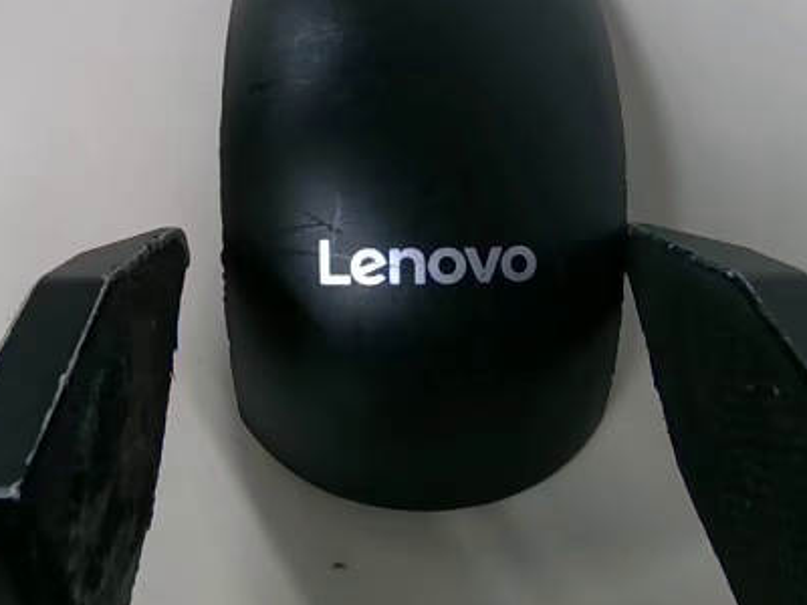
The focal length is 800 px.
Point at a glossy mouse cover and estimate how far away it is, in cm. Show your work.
Location: (422, 138)
Opposite edges: (222, 179), (624, 179)
Span in the image = 624 − 222 = 402 px
True span ≈ 5.3 cm
Depth = focal length × true span ÷ span in the image = 800 × 5.3 ÷ 402 = 10.5 cm
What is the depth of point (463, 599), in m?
0.094
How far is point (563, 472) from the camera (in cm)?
10.0
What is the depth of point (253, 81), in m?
0.110
